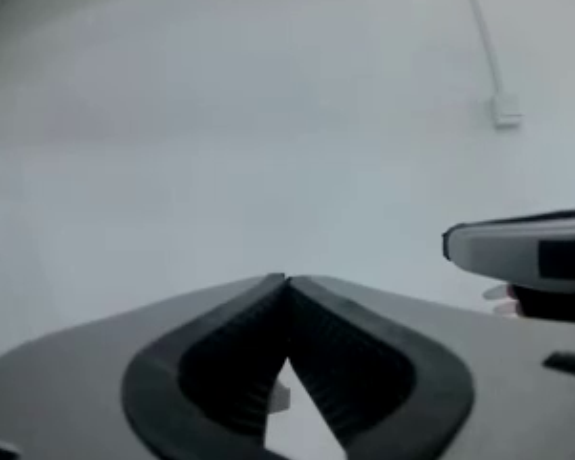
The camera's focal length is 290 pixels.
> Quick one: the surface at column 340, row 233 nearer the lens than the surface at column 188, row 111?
Yes.
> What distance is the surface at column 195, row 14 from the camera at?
92.9 centimeters.
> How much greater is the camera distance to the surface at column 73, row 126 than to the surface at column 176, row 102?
16.2 centimeters.
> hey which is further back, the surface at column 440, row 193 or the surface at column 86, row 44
The surface at column 86, row 44.
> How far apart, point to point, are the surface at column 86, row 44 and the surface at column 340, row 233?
158.1 centimeters.
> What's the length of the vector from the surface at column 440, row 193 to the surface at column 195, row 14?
115.2 centimeters.
